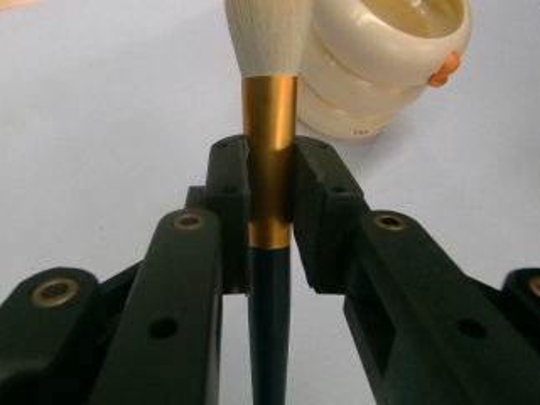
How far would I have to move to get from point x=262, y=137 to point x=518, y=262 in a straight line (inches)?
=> 11.3in
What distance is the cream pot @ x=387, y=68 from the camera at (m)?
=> 0.210m
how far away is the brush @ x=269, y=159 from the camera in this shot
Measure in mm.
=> 102mm
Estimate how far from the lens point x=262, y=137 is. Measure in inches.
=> 4.0in
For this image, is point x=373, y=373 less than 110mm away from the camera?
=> yes
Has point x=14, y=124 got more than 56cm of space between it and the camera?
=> no
